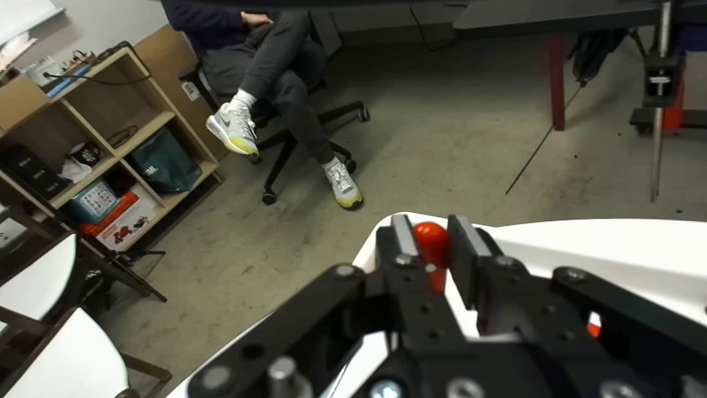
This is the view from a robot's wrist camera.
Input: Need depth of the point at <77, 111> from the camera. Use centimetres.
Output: About 191.2 cm.
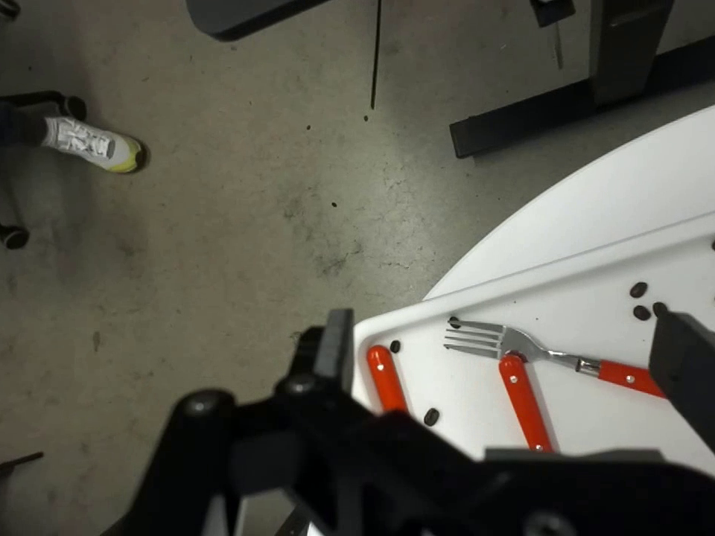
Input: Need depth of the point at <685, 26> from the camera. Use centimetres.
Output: About 96.8 cm.
